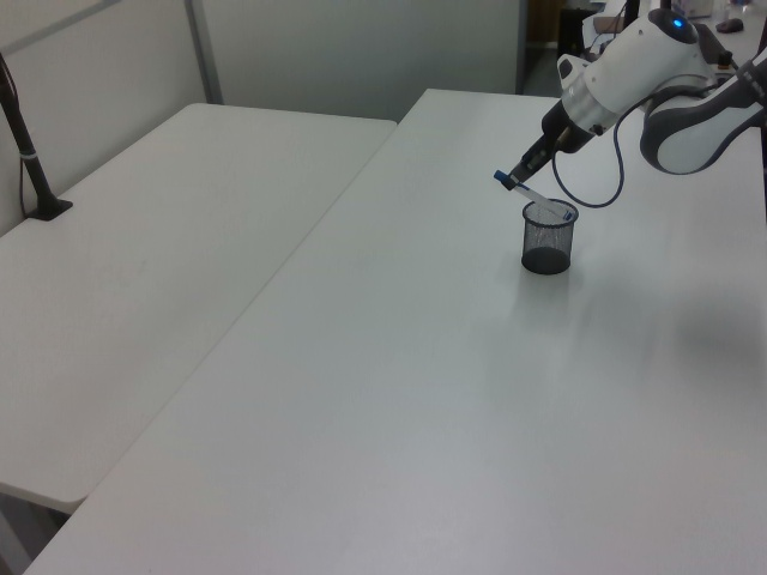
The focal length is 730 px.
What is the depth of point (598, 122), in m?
1.033
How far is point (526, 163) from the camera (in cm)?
110.2
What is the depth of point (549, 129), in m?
1.084
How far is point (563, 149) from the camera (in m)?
1.089
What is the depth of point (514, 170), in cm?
114.1
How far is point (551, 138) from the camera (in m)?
1.085
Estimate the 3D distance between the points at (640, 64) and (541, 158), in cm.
20.6
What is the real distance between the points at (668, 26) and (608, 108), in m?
0.128
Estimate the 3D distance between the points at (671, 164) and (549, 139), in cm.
19.6
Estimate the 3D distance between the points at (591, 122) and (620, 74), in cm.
8.3
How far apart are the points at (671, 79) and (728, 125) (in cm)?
11.5
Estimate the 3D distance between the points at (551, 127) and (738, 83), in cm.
26.9
